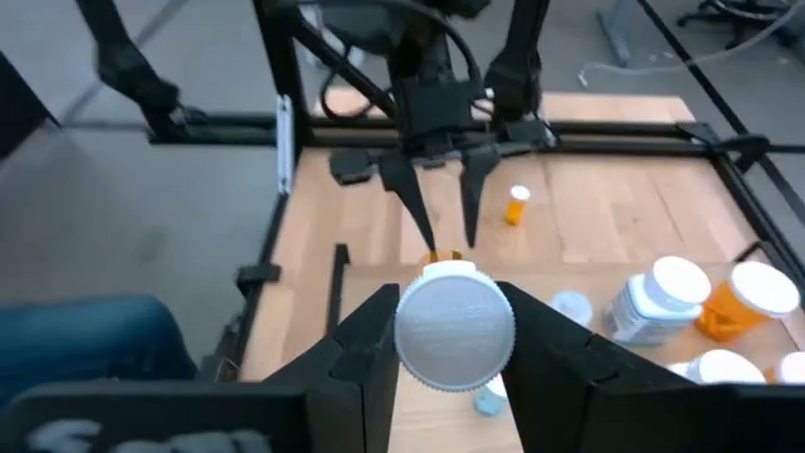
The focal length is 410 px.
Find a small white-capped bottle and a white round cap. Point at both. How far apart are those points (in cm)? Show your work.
Small white-capped bottle: pixel (655, 308), depth ~ 30.3 cm
White round cap: pixel (454, 320), depth ~ 8.2 cm
Gap across the image ~ 18.3 cm
Depth gap = 30.3 - 8.2 = 22.1 cm
Straight-line distance = sqrt(gap across the image**2 + depth gap**2) = sqrt(18.3**2 + 22.1**2) = 28.7 cm
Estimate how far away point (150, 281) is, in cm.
145.8
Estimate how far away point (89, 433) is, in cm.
3.6
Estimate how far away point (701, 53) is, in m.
2.48
